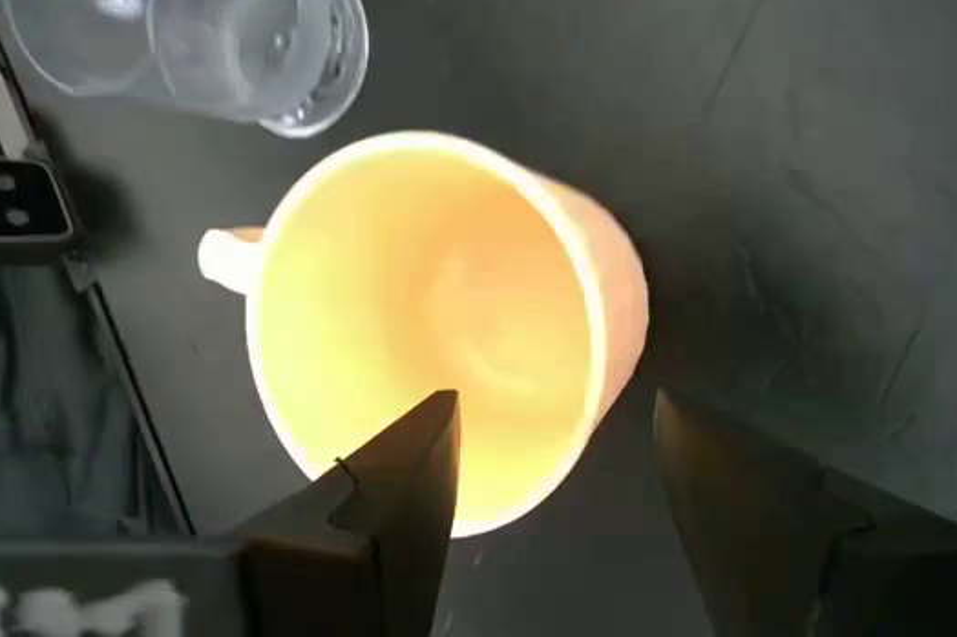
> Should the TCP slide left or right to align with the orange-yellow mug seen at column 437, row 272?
left
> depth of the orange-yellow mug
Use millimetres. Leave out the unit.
206
